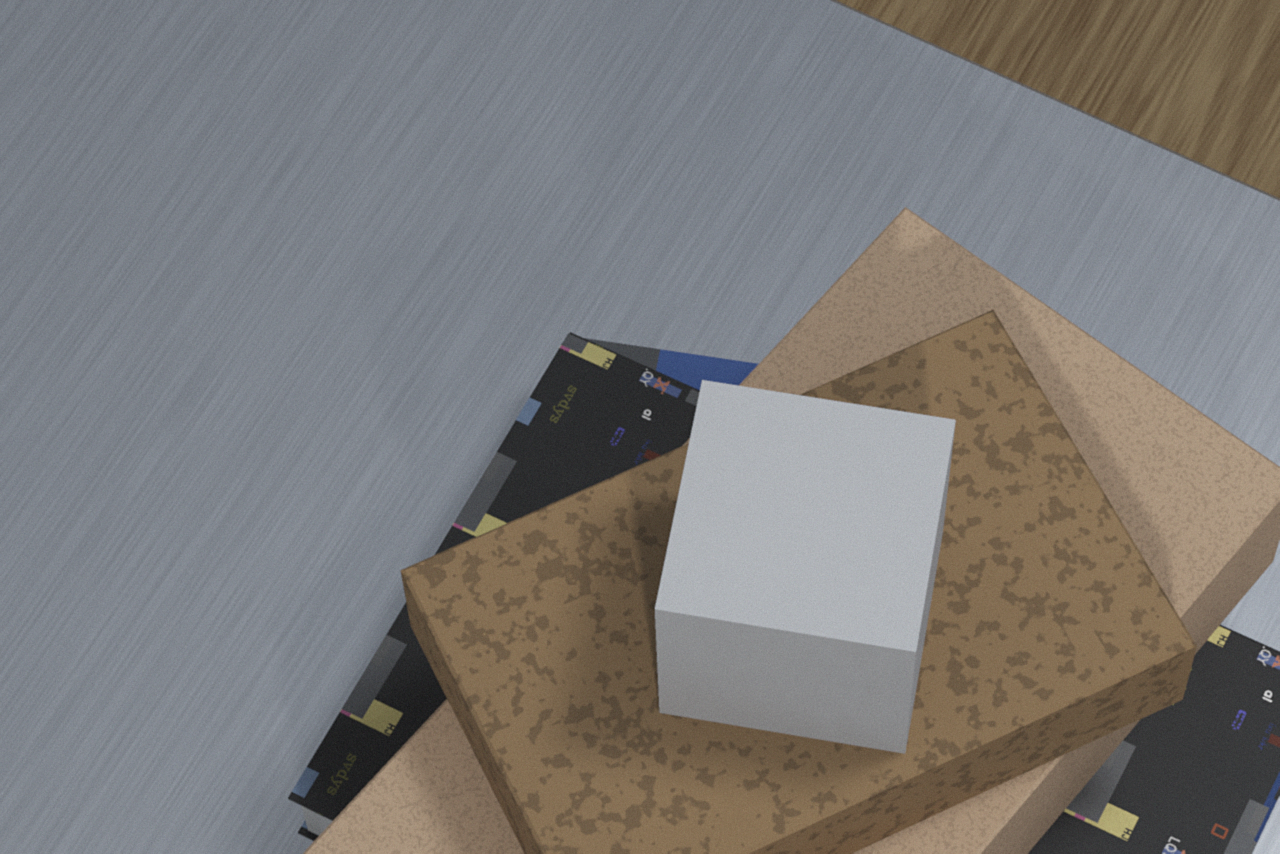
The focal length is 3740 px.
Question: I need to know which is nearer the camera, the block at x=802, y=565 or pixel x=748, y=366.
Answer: That would be the block at x=802, y=565.

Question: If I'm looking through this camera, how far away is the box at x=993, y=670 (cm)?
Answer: About 79.2 cm from the camera.

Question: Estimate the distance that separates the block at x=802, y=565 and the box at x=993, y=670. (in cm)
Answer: I get 6.7 cm.

